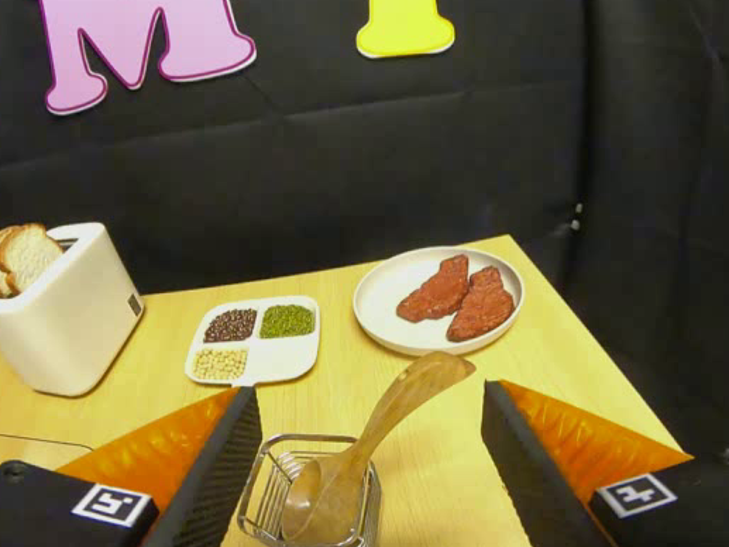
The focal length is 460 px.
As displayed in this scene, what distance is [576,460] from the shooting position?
0.310 ft

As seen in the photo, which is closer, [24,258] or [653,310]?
[24,258]

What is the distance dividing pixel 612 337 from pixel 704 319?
24.9 centimetres

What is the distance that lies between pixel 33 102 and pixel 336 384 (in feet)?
2.152

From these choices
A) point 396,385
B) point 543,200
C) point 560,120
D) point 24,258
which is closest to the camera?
point 396,385

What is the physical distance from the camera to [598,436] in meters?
0.104

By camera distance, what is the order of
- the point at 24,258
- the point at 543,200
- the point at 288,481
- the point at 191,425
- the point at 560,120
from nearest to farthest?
the point at 191,425 < the point at 288,481 < the point at 24,258 < the point at 560,120 < the point at 543,200

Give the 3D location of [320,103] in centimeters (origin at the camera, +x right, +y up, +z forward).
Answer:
(-6.8, 29.2, 64.3)

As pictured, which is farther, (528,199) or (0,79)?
(528,199)

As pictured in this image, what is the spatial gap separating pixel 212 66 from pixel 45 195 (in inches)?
14.99

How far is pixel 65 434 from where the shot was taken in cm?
40.2

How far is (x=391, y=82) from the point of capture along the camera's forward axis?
64.6 cm

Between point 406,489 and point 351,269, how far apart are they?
0.386m

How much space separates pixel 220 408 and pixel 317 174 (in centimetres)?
61.5

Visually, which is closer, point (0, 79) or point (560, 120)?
point (0, 79)

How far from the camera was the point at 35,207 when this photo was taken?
62.2 cm

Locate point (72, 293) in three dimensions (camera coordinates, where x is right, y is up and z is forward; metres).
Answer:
(-0.341, -0.044, 0.453)

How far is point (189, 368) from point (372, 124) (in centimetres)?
49.0

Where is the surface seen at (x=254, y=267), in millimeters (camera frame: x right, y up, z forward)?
(-191, 9, 772)

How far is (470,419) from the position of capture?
1.248ft

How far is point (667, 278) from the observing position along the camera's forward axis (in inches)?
28.18

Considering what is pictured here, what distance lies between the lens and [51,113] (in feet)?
1.792

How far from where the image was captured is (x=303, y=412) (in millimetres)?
428
